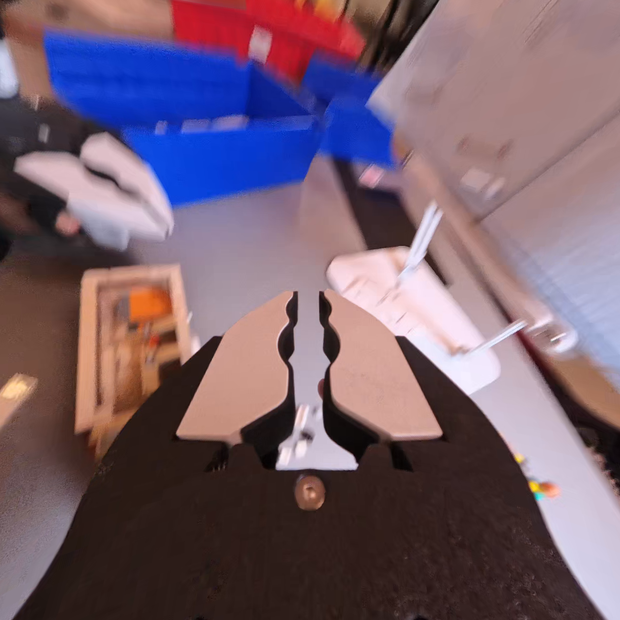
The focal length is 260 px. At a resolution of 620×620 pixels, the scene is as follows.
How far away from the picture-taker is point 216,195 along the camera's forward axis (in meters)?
0.370

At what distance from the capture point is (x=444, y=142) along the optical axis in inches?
8.71

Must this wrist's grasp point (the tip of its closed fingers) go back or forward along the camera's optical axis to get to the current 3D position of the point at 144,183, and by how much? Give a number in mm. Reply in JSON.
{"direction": "forward", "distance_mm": 45}

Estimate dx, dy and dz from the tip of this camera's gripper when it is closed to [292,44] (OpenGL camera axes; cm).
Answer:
(-3.8, 57.9, -43.0)

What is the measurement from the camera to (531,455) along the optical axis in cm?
28.9

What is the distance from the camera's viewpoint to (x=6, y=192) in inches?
6.41

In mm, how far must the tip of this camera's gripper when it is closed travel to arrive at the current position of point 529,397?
359

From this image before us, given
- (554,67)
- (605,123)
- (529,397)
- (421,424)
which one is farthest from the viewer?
(529,397)

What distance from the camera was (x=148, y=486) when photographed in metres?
0.054

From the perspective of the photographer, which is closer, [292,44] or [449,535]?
[449,535]

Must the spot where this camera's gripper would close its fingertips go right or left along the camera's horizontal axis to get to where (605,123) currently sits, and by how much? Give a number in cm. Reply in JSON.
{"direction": "right", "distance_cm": 16.7}

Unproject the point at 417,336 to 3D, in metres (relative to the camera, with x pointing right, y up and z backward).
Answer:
(0.133, -0.033, -0.322)

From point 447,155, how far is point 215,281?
25.7 centimetres

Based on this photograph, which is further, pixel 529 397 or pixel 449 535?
pixel 529 397

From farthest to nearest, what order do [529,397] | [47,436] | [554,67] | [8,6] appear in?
[8,6]
[529,397]
[47,436]
[554,67]

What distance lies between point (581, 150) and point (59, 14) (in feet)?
2.797

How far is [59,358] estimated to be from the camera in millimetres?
218

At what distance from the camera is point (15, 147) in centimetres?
17.0

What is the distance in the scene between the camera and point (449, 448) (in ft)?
0.198

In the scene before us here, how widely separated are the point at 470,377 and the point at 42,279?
1.546 feet

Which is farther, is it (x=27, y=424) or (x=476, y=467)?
(x=27, y=424)

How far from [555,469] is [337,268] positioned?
0.339m

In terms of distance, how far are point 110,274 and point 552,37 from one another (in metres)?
0.344

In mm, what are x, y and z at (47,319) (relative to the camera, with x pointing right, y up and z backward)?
(-233, -9, -231)

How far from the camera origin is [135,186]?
7.25 inches

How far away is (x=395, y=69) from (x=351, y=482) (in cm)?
35.1

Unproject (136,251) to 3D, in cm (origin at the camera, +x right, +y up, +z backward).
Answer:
(-19.5, 6.6, -29.2)
